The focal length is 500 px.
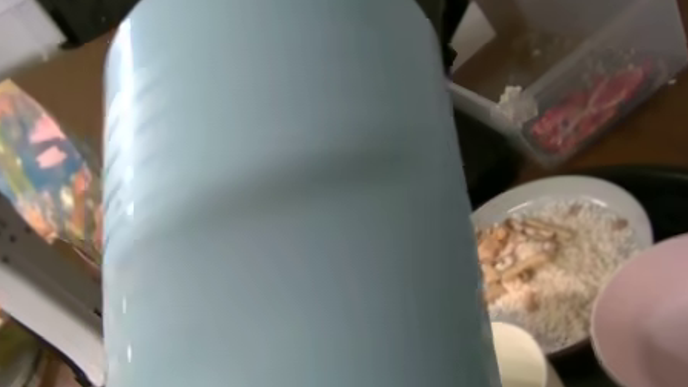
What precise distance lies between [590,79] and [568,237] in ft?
0.531

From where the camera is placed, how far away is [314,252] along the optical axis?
0.067 meters

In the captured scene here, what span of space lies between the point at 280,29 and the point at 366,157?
0.080 feet

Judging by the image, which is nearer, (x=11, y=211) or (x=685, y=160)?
(x=11, y=211)

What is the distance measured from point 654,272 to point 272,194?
1.147ft

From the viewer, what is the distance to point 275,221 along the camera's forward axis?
0.068 metres

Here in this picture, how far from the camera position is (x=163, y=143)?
0.074 metres

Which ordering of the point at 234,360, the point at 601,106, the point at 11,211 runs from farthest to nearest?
the point at 601,106
the point at 11,211
the point at 234,360

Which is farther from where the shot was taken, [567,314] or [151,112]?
[567,314]

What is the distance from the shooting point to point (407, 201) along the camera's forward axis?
0.245ft

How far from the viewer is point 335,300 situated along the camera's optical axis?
6.6 centimetres

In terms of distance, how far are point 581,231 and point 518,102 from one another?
0.431 feet

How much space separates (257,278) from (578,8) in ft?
2.196

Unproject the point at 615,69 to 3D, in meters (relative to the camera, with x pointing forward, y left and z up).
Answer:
(0.492, -0.251, 0.115)

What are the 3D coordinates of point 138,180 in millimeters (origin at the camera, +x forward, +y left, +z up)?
(75, 32, 2)

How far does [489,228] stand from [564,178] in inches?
3.16

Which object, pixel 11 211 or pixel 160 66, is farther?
pixel 11 211

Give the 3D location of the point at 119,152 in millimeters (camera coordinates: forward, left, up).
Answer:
(80, 37, 7)

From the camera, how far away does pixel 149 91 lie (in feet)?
0.258

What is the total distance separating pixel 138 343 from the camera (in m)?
0.068

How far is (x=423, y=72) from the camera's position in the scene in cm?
8.8

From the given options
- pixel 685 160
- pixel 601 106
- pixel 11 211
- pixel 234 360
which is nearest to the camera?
pixel 234 360

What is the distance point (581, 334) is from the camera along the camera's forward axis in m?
0.375
